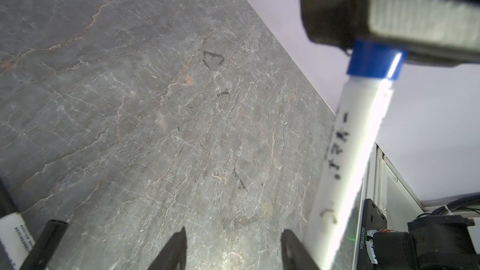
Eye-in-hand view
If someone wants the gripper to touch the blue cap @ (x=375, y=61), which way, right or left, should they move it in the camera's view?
Right.
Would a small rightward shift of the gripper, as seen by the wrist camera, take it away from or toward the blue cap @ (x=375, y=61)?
Toward.
